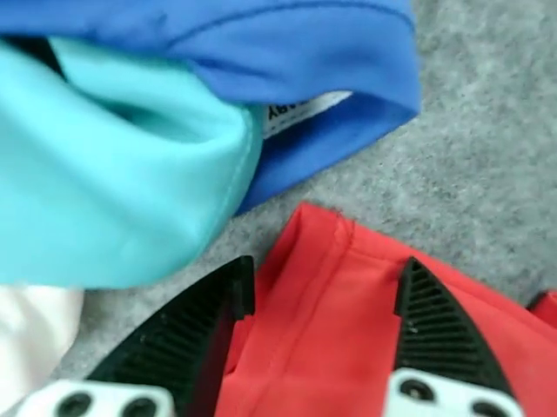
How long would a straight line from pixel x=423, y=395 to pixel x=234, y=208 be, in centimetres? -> Roughly 5.3 centimetres in a straight line.
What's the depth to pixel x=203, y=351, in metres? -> Maybe 0.089 metres.
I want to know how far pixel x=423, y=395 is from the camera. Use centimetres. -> 7.4 centimetres, roughly.
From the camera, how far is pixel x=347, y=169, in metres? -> Estimated at 0.121 metres.
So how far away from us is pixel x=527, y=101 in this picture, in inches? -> Roughly 4.6 inches from the viewpoint.
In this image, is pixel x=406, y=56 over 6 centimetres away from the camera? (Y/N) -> Y
